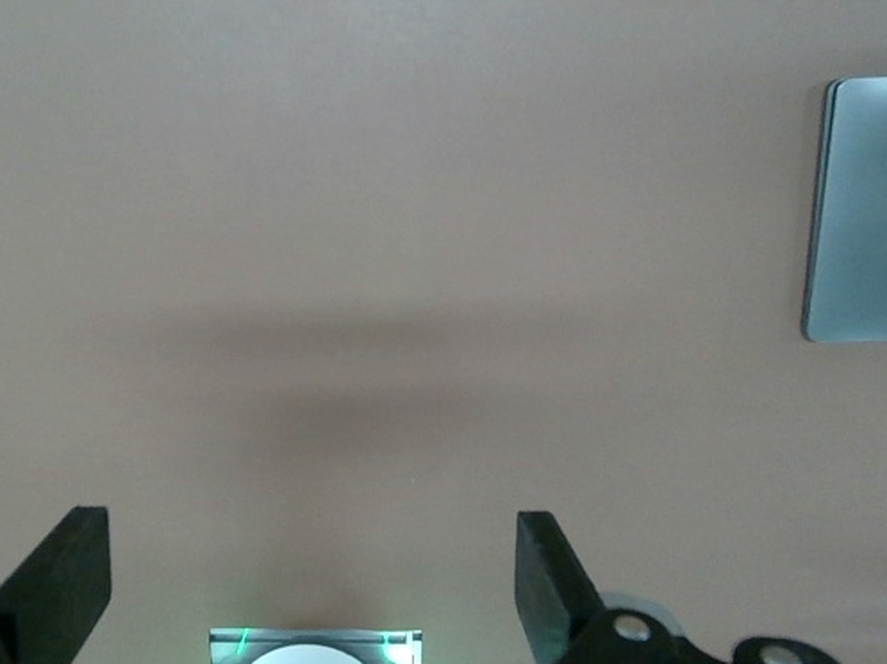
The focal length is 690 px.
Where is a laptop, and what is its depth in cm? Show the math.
Location: (868, 211)
Opposite edges: (862, 77), (862, 341)
Size in the image = 341 - 77 = 264 px
True size: about 21.2 cm
Distance from the camera = focal length * true size / size in the image = 690 * 21.2 / 264 = 55.4 cm
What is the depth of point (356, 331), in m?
0.57
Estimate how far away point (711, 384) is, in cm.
57.6
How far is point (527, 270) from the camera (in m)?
0.56
